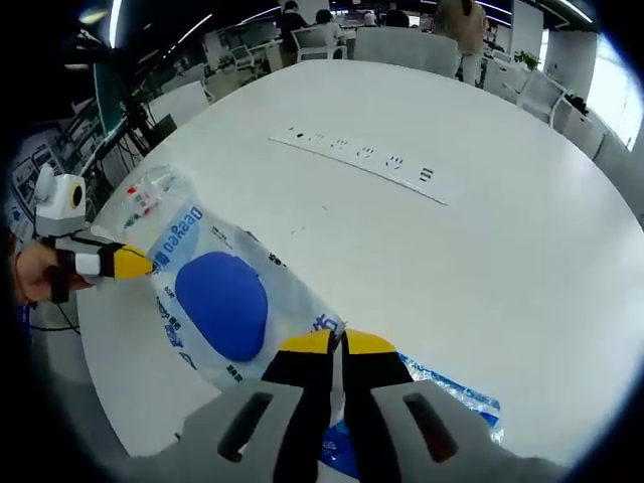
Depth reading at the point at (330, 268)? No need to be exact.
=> Approximately 18 cm.
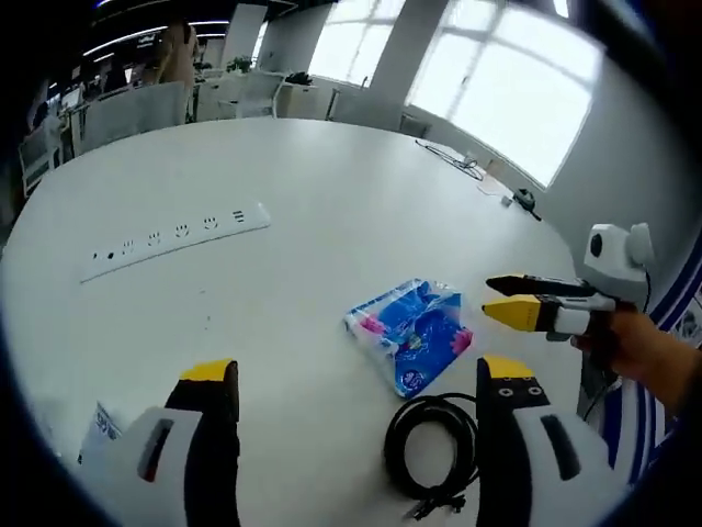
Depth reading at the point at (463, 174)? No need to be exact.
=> Approximately 96 cm.
